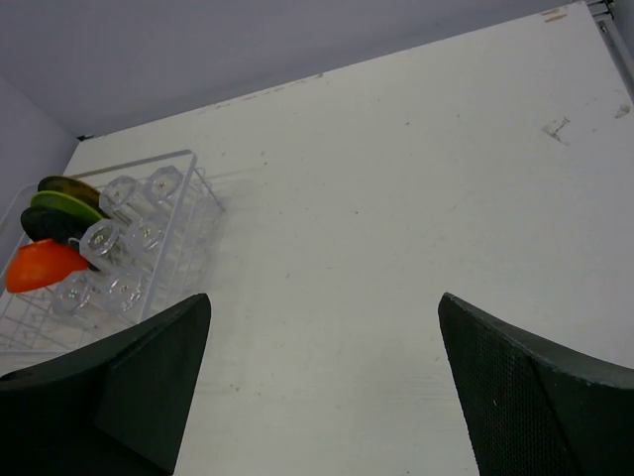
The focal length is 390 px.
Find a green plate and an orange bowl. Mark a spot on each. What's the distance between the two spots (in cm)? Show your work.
Green plate: at (52, 198), depth ≈ 59.8 cm
Orange bowl: at (43, 263), depth ≈ 57.0 cm
Difference in the image plane ≈ 9.9 cm
Depth difference = 59.8 - 57.0 = 2.8 cm
Total distance = √(difference in the image plane² + depth difference²) = √(9.9² + 2.8²) = 10.3 cm
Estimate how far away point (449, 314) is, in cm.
13.8
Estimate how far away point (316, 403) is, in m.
0.45
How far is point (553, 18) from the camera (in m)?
0.61
